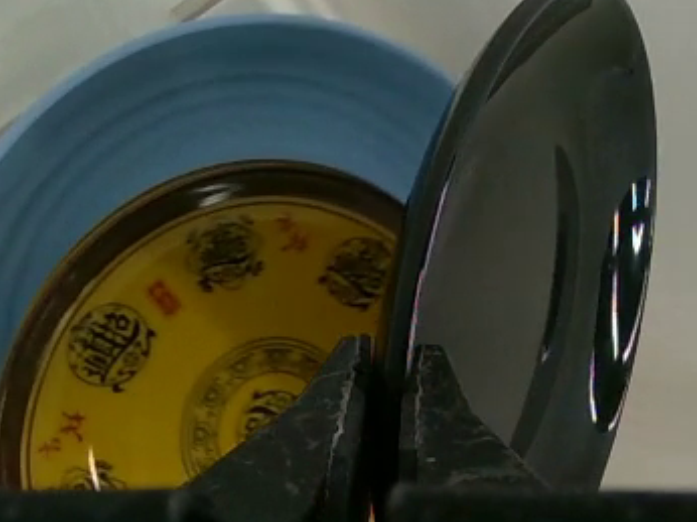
Give me the depth of the surface at (115,216). Use millimeters. A rough figure will do. -> 211
For the surface at (548,410) and the surface at (450,51), whose distance to the camera is larger? -> surface at (450,51)
I need to know which of the surface at (436,5) and the surface at (87,212) is farther from the camera. -> surface at (436,5)
In this picture, how far from the camera is the surface at (146,232), in millimeters? A rough figure will do. -> 214
How far is the surface at (89,335) from me, looking through this camera, in millimeters? A rough figure will do. -> 208
how far between the surface at (115,216) and the surface at (87,212)
Use millimeters. A rough figure will do. -> 9
